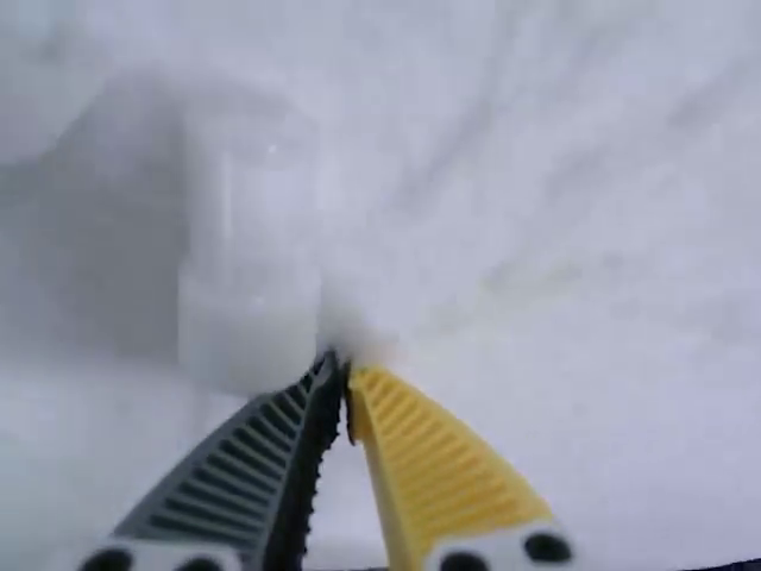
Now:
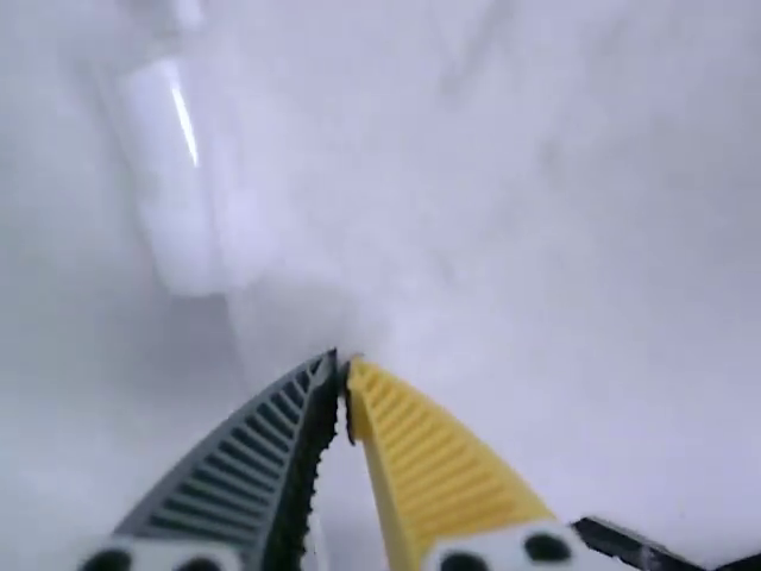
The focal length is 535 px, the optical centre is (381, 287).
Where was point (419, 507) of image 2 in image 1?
moved
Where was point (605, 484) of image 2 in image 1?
hidden
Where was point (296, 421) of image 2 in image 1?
on the gripper
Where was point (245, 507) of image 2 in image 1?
on the gripper
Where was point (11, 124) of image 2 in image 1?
out of view
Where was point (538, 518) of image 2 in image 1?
on the gripper
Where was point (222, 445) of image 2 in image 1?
on the gripper
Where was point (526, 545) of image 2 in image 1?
on the gripper
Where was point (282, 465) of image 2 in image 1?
on the gripper
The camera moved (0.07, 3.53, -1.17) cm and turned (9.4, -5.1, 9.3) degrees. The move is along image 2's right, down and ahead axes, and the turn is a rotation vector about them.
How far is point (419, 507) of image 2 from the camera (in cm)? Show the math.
Same point in image 1: it moved, so can't triangulate
Depth by eye ≈ 8.7 cm
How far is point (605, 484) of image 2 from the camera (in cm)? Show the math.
Same point in image 1: hidden, so can't triangulate
Depth by eye ≈ 16.2 cm
